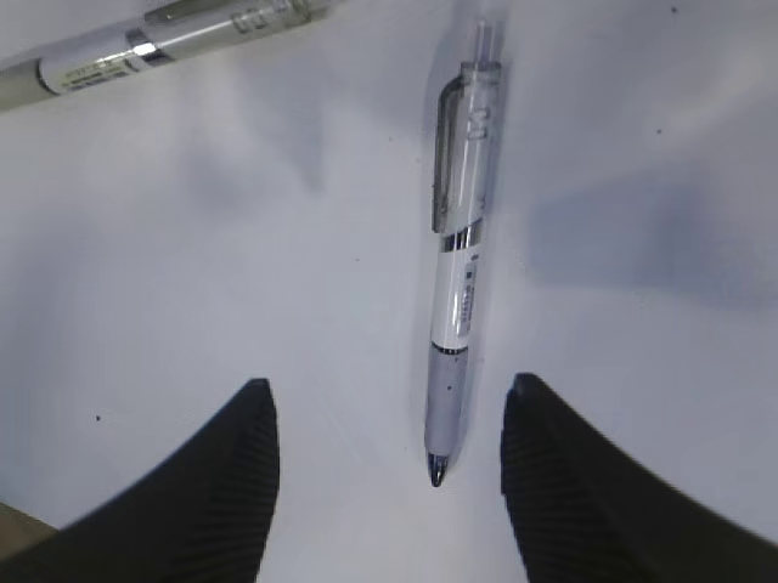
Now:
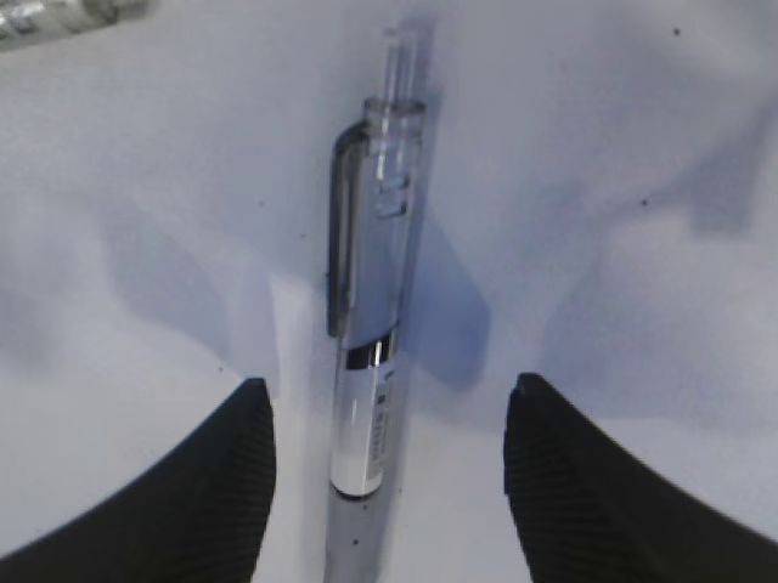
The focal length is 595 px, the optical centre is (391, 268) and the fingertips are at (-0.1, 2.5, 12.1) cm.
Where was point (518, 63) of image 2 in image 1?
[566, 32]
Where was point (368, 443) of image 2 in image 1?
[459, 309]
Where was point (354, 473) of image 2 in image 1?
[448, 331]
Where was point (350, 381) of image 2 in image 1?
[447, 260]
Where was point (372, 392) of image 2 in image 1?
[462, 269]
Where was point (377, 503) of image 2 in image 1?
[466, 357]
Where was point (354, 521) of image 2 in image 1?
[448, 370]
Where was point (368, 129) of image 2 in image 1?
[463, 80]
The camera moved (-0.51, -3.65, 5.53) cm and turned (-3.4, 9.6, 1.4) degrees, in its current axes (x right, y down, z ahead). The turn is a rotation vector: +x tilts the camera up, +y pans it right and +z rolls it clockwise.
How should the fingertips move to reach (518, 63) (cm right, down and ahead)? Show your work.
In image 1: (566, 32)
Lens distortion: small
With the camera's turn undone = (566, 32) rotated by (3.4, -9.6, -1.4) degrees = (459, -4)
Parallax in y = -4 - 63 = -67 px
Pixels from centre = -4 - 268 = -272 px
Depth = (focal length · move down - pixels from centre · move ahead) / parallax = (595 · (-3.65) - (-272) · 5.53) / (-67) = (-2171.75 - (-1504.16)) / (-67) = -667.59 / (-67) = 10.0 cm
Right of the camera = (x - centre x) · depth / focal length = (518 - 391) · 10.0 / 595 = 2.1 cm
Down from the camera = (y - centre y) · depth / focal length = (63 - 268) · 10.0 / 595 = -3.4 cm
From the fingertips = (right, down, depth) - fingertips = (2.1, -3.4, 10.0) - (-0.1, 2.5, 12.1) = (2.2, -5.9, -2.1) cm
Between the fingers? no
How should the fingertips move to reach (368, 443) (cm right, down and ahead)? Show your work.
In image 1: (459, 309)
Lens distortion: small
With the camera's turn undone = (459, 309) rotated by (3.4, -9.6, -1.4) degrees = (359, 273)
Parallax in y = 273 - 443 = -170 px
Pixels from centre = 273 - 268 = 5 px
Depth = (focal length · move down - pixels from centre · move ahead) / parallax = (595 · (-3.65) - 5 · 5.53) / (-170) = (-2171.75 - 27.65) / (-170) = -2199.4 / (-170) = 12.9 cm
Right of the camera = (x - centre x) · depth / focal length = (368 - 391) · 12.9 / 595 = -0.5 cm
Down from the camera = (y - centre y) · depth / focal length = (443 - 268) · 12.9 / 595 = 3.8 cm
From the fingertips = (right, down, depth) - fingertips = (-0.5, 3.8, 12.9) - (-0.1, 2.5, 12.1) = (-0.4, 1.3, 0.8) cm
Between the fingers? maybe
